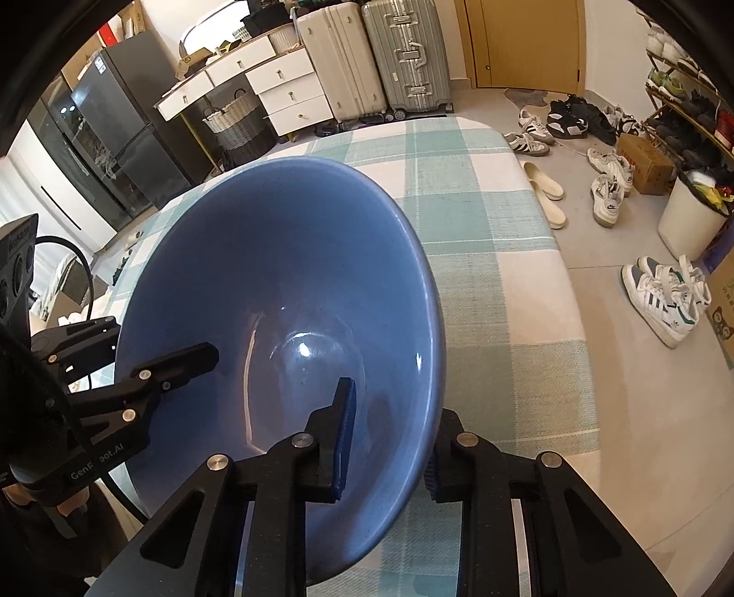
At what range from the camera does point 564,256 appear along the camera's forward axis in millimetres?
726

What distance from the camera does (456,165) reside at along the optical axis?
28.5 centimetres

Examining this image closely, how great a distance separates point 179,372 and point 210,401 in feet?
0.120

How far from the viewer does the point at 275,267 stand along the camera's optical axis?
0.157m

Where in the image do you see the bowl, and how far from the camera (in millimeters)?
(285,299), 166 millimeters

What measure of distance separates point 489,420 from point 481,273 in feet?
0.365

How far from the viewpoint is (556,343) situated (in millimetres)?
168

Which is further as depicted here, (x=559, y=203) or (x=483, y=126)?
(x=559, y=203)

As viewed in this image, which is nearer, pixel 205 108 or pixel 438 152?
pixel 438 152

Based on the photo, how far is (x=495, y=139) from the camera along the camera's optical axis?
11.84 inches

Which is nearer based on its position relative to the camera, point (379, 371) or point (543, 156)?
point (379, 371)

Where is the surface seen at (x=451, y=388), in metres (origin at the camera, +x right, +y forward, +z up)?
(0.047, 0.173, -0.046)

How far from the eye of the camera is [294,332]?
0.553 feet

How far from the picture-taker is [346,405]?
0.094 metres

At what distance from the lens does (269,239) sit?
14.6 cm

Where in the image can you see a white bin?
(692,220)

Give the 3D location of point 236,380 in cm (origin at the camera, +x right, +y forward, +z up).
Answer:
(-9.2, 16.2, -4.1)

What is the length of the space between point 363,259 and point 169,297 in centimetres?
12.2

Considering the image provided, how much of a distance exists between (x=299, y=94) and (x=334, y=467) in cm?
182.0
